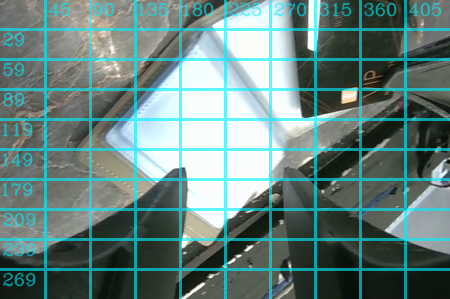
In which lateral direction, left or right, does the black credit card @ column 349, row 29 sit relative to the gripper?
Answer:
right
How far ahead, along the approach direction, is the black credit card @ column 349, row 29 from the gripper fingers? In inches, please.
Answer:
2.7
